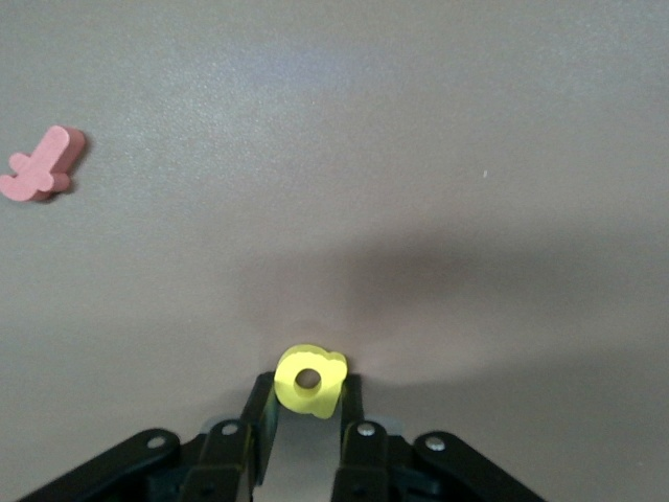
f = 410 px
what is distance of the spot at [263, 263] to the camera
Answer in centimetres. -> About 15 centimetres.
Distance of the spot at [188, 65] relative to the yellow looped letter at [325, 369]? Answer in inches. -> About 5 inches.
